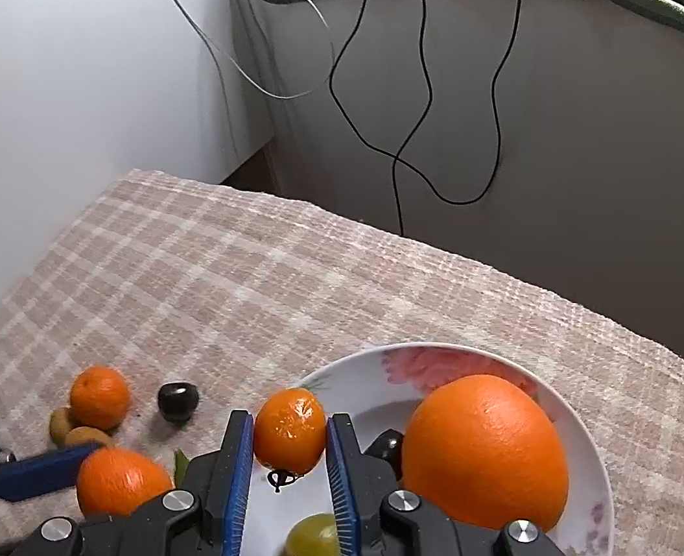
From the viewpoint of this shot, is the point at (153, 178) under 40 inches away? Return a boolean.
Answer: True
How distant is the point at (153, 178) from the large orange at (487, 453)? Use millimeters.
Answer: 400
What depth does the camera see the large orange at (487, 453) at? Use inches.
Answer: 4.8
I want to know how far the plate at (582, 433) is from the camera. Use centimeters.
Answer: 14.8
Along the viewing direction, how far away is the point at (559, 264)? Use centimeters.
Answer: 54.0
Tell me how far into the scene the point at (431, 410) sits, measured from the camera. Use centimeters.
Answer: 14.5
